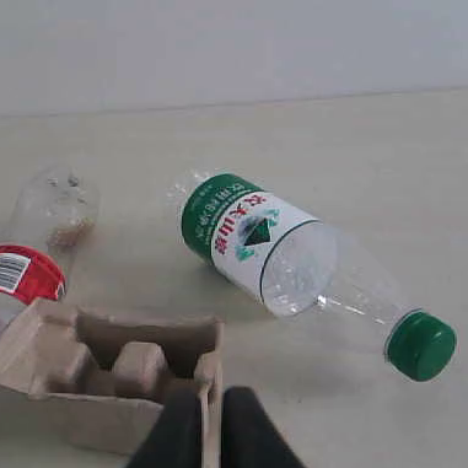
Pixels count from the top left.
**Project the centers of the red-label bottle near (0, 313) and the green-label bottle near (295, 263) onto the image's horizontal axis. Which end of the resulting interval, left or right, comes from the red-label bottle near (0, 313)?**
Left.

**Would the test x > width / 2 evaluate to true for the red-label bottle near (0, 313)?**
No.

